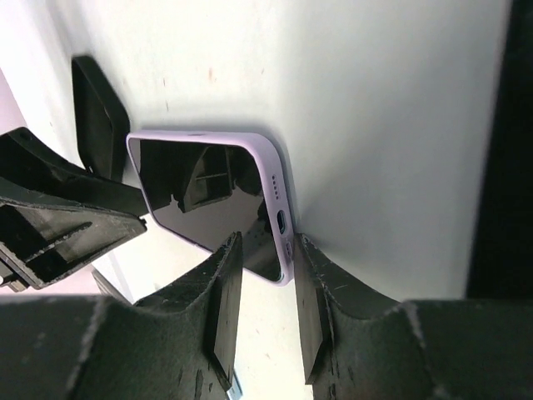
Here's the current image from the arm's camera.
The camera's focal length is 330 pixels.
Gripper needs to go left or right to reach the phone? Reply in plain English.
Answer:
Left, that's it.
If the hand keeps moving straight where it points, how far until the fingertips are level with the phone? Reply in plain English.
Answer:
About 3 cm, forward only.
